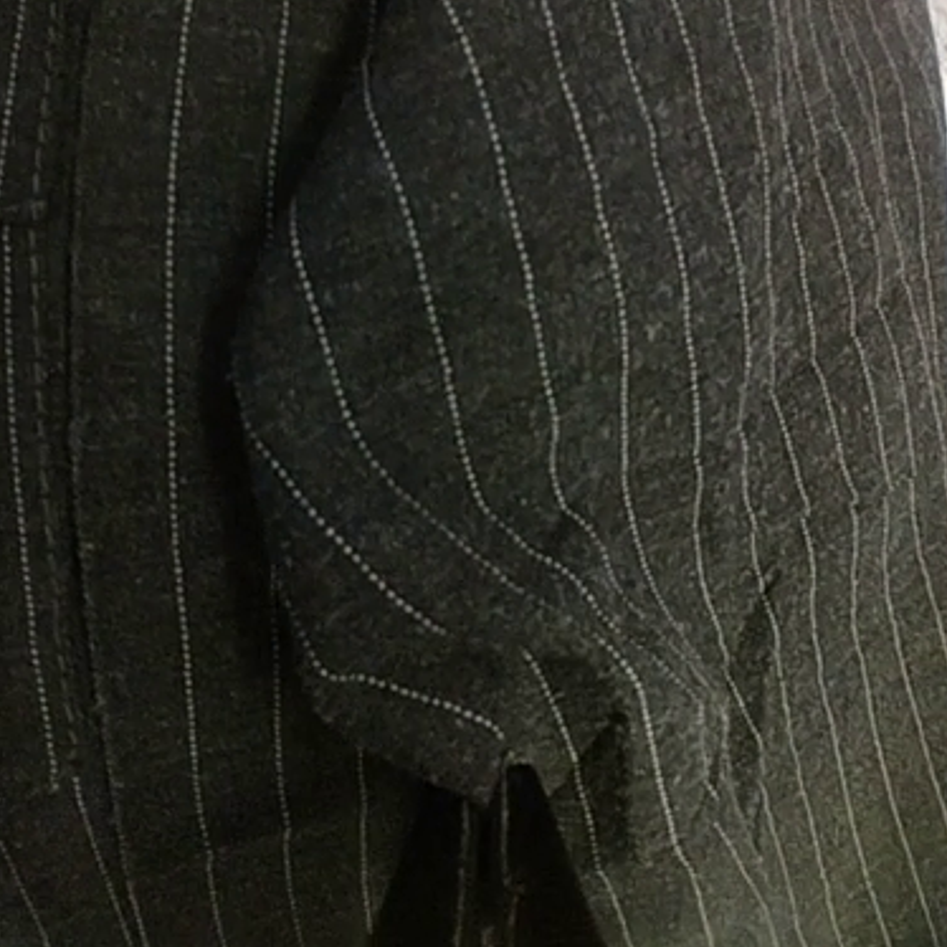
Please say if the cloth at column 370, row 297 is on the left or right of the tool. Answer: left
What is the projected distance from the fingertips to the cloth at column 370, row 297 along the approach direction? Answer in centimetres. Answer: 2.6 cm
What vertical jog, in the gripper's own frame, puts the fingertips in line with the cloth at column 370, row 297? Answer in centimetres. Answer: up by 5.4 cm
